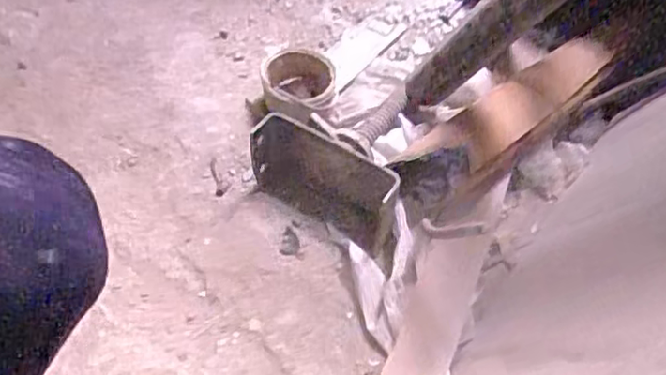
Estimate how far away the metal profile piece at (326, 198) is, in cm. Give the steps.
Endpoints: (250, 132), (393, 225)
True size ≈ 18.0 cm
Size in the image = √((393 - 250)² + (225 - 132)²) = 171 px
Focal length ≈ 650 px
Distance from the camera = focal length · true size / size in the image = 650 · 18.0 / 171 = 68.4 cm
